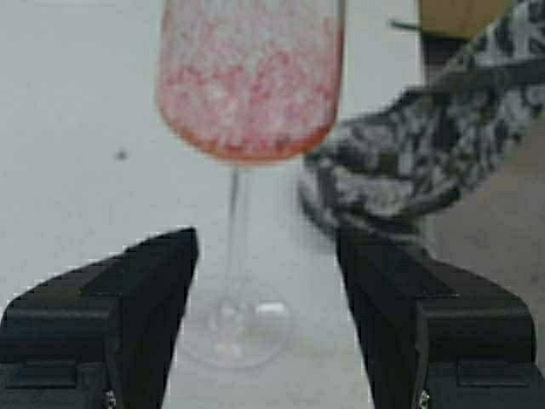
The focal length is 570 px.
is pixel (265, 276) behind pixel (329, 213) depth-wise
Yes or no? no
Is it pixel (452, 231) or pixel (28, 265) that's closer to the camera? pixel (28, 265)
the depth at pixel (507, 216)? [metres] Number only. 1.770
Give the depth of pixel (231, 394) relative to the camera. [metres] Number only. 0.273
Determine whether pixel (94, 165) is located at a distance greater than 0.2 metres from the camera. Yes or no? yes
